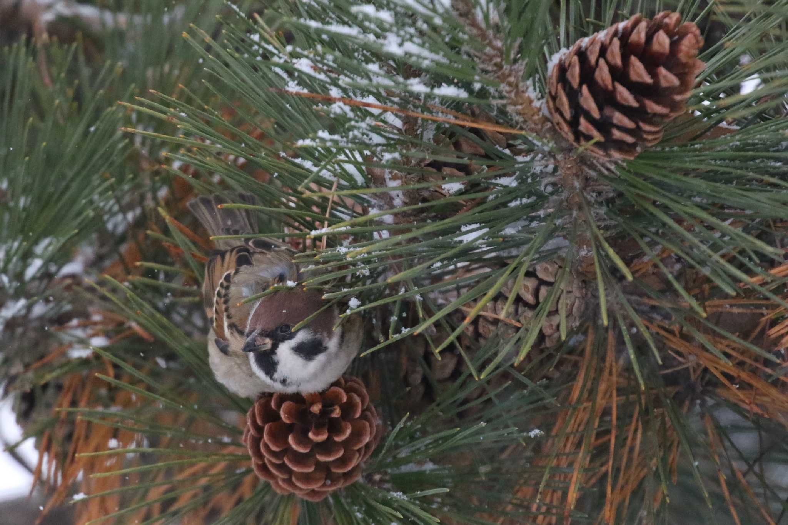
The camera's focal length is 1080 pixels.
camera proximity the spot at <313, 425> vs the open pine cone at <624, 83> - The open pine cone at <624, 83>.
the spot at <79, 132> depth - 19.6 inches.
lens-to-spot at <315, 362> distance - 18.5 inches.
the spot at <313, 425> to the open pine cone at <624, 83> straight line - 7.3 inches.
the spot at <322, 400> observed depth - 17.4 inches.
